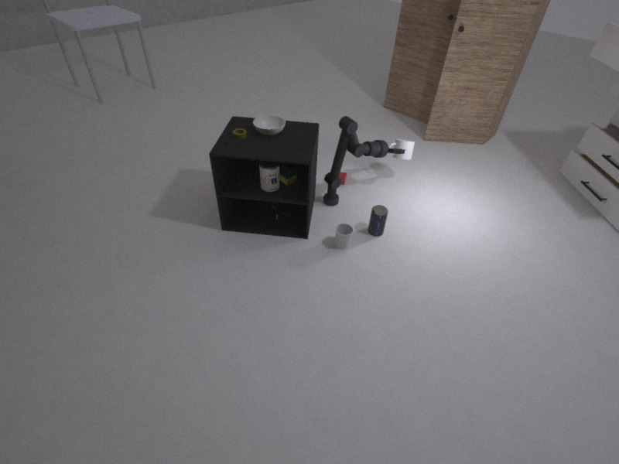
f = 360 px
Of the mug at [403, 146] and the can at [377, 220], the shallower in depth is the can.
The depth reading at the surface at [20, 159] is 1.86 m.
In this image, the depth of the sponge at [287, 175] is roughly 1.45 m.
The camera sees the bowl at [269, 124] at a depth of 1.44 m.
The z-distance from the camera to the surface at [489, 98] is 1.98 m.
